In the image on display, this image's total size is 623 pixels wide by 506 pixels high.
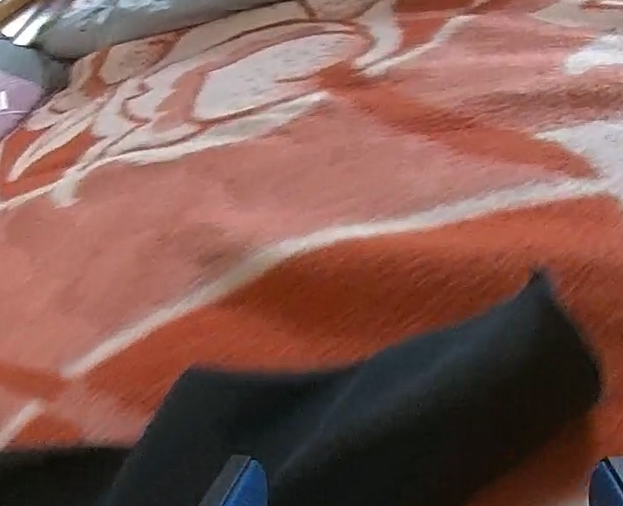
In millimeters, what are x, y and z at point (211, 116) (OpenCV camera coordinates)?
(-111, -147, 558)

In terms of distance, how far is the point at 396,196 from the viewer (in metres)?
0.33

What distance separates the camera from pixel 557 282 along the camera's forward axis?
0.784ft

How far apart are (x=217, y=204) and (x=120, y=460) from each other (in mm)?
221

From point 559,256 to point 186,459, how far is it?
202 millimetres

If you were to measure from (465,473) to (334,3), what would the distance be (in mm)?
695

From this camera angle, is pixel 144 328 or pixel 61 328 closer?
pixel 144 328

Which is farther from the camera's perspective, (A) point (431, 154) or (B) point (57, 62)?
(B) point (57, 62)

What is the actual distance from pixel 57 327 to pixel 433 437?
1.090 feet

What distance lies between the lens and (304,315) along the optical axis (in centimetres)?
29.0

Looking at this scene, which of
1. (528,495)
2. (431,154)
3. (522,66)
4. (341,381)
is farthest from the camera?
(522,66)

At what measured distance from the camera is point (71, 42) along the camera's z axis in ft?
3.60

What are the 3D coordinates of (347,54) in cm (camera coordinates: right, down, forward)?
(3.2, -21.7, 55.3)

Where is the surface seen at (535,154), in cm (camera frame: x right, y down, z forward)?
(14.0, -6.6, 31.7)

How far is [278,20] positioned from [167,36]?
24.9 centimetres

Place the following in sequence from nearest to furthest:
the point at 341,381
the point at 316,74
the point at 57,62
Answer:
the point at 341,381 < the point at 316,74 < the point at 57,62

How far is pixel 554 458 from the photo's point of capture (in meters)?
0.18

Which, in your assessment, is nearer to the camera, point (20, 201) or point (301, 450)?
point (301, 450)

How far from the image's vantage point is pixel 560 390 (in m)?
0.17

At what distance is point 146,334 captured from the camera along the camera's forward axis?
33.7cm

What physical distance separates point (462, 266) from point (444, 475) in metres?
0.12

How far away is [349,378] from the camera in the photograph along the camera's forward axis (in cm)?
20.8

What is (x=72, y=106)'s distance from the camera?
91.0 cm
